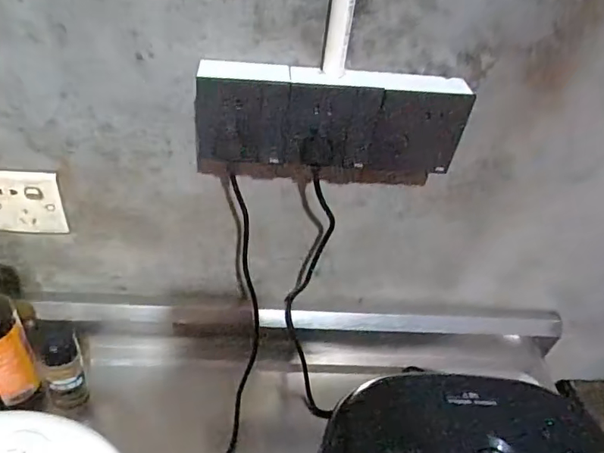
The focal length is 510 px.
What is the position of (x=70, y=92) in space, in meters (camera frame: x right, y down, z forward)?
(-0.232, -0.134, 0.492)

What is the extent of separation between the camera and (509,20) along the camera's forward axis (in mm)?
477

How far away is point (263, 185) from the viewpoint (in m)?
0.597

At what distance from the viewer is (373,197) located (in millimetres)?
616

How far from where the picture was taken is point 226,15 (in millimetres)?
455

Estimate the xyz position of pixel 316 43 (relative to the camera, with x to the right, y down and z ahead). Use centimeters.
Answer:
(1.3, -17.2, 47.9)

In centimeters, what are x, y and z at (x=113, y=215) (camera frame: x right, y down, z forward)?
(-23.0, -1.3, 60.3)

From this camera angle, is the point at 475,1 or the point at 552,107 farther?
the point at 552,107

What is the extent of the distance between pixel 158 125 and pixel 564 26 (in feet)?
1.317

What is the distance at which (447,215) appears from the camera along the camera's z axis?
25.23 inches

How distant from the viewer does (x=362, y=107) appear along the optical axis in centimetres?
48.7

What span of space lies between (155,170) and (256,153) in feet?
0.435

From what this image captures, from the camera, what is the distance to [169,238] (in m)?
0.646

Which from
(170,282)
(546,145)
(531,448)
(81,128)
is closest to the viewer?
(531,448)

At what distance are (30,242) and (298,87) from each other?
40.3 cm

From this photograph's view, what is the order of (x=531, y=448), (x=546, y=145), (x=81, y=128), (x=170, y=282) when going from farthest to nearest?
(x=170, y=282) > (x=546, y=145) > (x=81, y=128) > (x=531, y=448)

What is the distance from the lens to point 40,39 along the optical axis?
454 millimetres

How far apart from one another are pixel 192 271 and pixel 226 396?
0.211 metres

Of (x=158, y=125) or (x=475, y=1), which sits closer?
(x=475, y=1)

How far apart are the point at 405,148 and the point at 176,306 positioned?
1.345 feet

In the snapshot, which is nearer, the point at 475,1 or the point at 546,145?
the point at 475,1

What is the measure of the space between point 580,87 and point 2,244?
68.4cm

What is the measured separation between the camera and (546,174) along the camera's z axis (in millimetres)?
604
